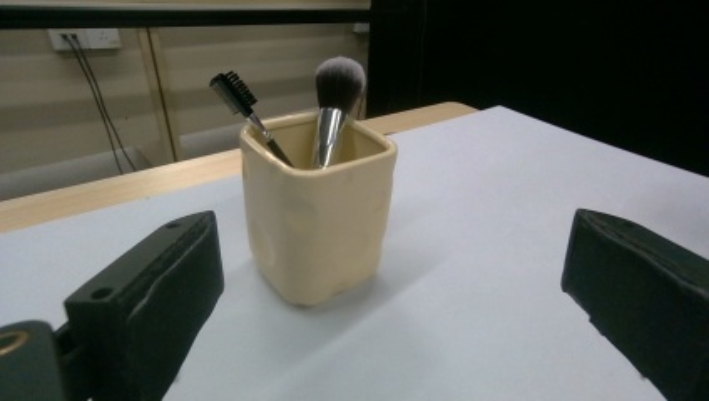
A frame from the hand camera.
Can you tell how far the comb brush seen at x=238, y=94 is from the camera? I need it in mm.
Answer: roughly 217 mm
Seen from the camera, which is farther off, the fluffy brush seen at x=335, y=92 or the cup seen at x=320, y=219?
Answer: the fluffy brush
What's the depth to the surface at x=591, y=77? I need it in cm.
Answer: roughly 96.4 cm
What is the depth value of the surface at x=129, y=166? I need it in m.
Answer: roughly 1.312 m
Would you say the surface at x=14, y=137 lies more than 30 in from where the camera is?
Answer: yes
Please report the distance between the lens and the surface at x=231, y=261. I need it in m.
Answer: roughly 0.282 m
